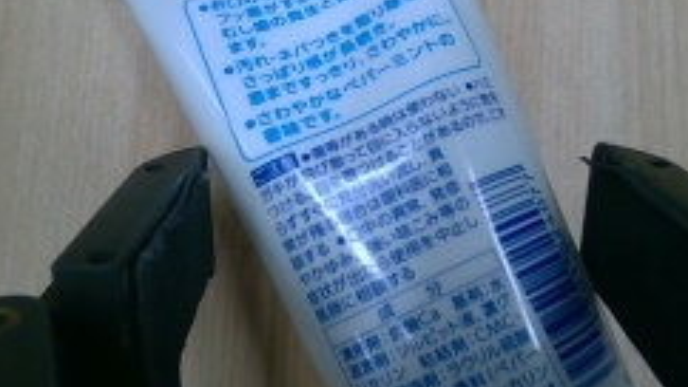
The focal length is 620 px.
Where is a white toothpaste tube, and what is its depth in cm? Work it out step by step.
Pixel: (385, 155)
Endpoints: (262, 260), (536, 149)
Span in pixels = √((536 − 262)² + (260 − 149)²) = 296 px
Real span ≈ 4.6 cm
Distance from the camera = focal length × real span / span in pixels = 620 × 4.6 / 296 = 9.6 cm
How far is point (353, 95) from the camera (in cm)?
9.8
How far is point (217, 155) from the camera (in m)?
0.100
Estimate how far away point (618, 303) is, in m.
0.085
